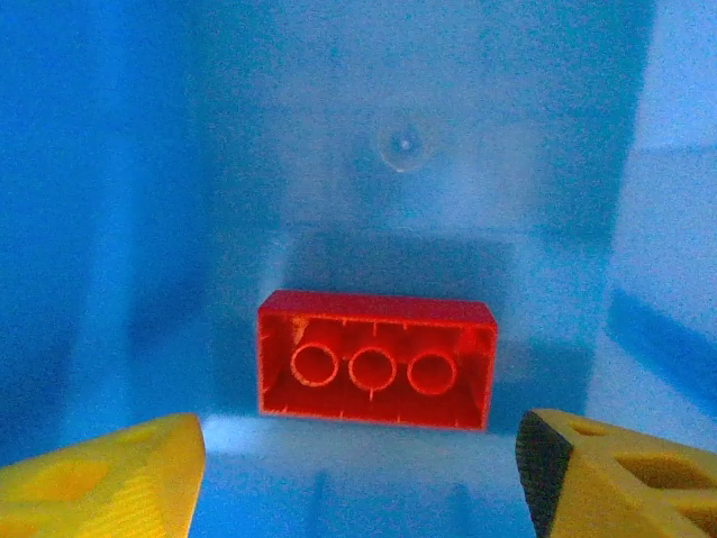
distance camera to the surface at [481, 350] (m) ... 0.124
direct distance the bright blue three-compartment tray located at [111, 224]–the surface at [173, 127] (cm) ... 3.7
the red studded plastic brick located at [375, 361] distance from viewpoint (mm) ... 129
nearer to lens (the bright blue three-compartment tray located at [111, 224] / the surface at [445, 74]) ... bright blue three-compartment tray located at [111, 224]
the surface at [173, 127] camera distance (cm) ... 11.9
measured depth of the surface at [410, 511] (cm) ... 16.1
